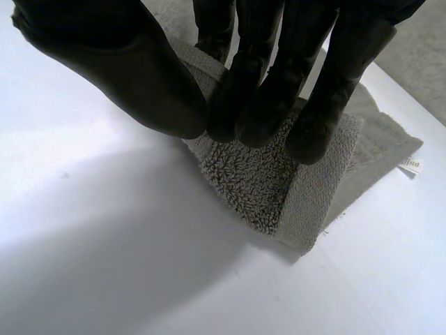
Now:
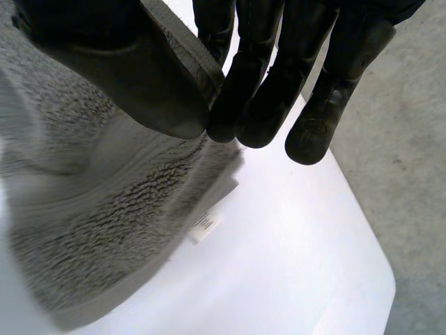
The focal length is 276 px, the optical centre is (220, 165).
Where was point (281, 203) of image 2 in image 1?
out of view
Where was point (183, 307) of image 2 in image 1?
out of view
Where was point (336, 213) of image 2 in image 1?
out of view
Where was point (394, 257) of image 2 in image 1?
out of view
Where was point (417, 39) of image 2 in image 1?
out of view
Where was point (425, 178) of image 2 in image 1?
out of view
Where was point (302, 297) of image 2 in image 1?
out of view
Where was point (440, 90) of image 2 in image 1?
out of view
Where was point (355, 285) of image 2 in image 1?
out of view
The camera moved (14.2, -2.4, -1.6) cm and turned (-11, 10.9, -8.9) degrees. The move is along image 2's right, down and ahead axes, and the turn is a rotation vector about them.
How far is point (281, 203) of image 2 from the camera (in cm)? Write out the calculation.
Match in image 1: out of view, so can't triangulate
Depth by eye ≈ 40.4 cm
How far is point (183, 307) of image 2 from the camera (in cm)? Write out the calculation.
Match in image 1: out of view, so can't triangulate
Depth by eye ≈ 24.7 cm
